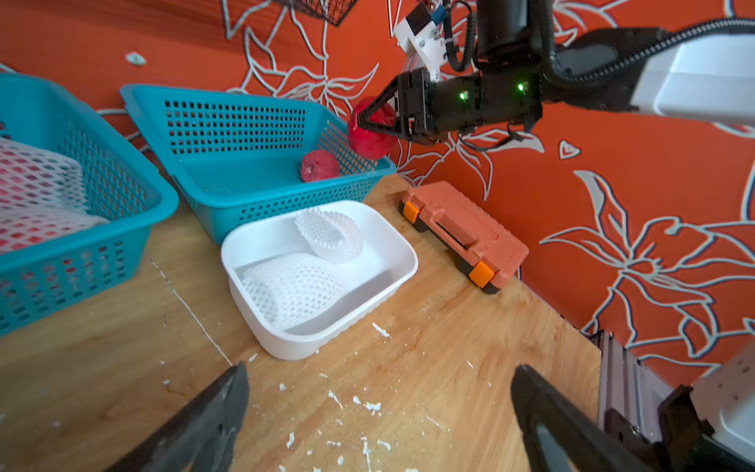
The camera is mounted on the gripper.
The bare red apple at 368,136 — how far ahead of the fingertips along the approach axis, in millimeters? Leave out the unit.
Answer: 299
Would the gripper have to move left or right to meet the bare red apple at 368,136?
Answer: left
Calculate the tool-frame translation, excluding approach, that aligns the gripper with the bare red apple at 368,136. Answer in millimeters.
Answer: left: 17 and up: 31
